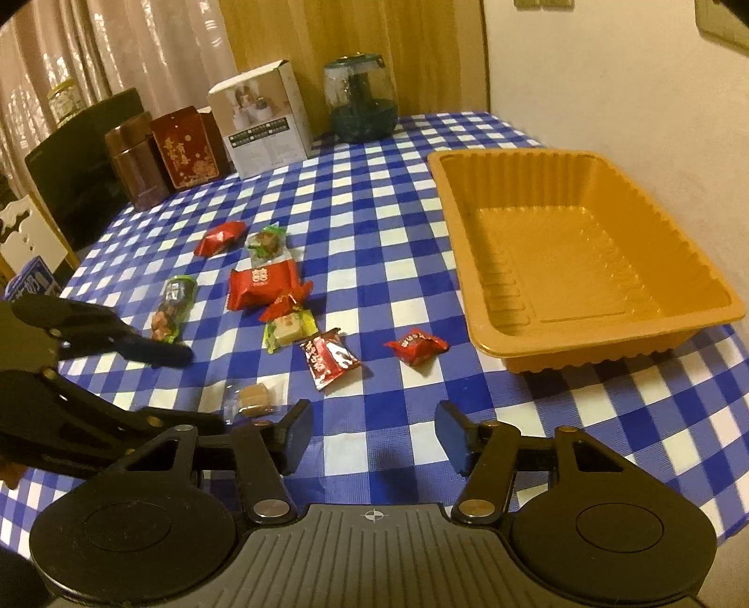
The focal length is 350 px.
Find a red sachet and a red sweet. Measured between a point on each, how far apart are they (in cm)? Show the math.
Red sachet: at (417, 345), depth ≈ 23.3 cm
Red sweet: at (328, 359), depth ≈ 24.4 cm
Difference across the image ≈ 6.1 cm
Depth difference = 24.4 − 23.3 = 1.1 cm
Straight-line distance = √(difference across the image² + depth difference²) = √(6.1² + 1.1²) = 6.2 cm
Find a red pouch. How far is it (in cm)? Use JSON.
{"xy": [256, 285], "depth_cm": 30.1}
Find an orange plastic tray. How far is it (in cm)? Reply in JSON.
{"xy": [576, 271], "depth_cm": 27.7}
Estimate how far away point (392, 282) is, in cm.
30.7
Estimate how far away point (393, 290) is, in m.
0.300
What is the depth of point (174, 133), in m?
0.507
